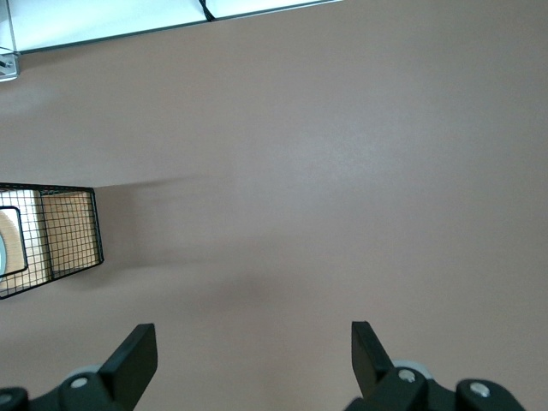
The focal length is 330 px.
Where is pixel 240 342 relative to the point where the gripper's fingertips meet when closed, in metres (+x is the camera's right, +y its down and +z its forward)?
(-0.063, 0.219, 0.512)

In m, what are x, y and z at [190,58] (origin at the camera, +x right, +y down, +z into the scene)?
(-0.171, -0.295, 0.656)

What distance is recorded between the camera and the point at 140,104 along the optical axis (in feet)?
2.19

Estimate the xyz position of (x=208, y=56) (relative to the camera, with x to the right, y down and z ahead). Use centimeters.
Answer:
(-13.4, -29.8, 65.4)

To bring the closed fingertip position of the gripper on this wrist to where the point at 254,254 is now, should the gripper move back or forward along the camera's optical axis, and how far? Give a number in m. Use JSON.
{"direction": "forward", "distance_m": 0.502}

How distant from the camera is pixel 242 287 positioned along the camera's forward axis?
2.198ft

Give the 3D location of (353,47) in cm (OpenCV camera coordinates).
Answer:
(14.9, -30.8, 63.7)

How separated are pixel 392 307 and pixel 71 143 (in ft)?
2.40

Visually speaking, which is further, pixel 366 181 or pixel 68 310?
pixel 68 310

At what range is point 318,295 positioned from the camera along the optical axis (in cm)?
66.2

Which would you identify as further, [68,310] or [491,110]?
[68,310]

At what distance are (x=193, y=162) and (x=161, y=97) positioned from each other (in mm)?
147

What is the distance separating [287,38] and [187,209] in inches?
15.37

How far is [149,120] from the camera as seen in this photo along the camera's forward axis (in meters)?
0.67

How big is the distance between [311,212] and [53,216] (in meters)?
0.47

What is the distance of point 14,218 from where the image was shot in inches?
20.30

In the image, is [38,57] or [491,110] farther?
[38,57]

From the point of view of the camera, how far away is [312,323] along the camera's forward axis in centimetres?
66.5

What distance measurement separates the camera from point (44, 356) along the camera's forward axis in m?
0.70

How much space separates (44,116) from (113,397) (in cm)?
75.2

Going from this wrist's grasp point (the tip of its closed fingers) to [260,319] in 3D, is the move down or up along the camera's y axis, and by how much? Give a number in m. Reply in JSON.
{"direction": "down", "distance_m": 0.169}

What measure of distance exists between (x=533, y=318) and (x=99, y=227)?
2.901ft

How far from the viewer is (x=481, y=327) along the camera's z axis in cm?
64.6

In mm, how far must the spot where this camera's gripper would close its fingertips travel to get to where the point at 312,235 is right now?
500

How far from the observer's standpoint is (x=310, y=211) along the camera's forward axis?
0.66 meters
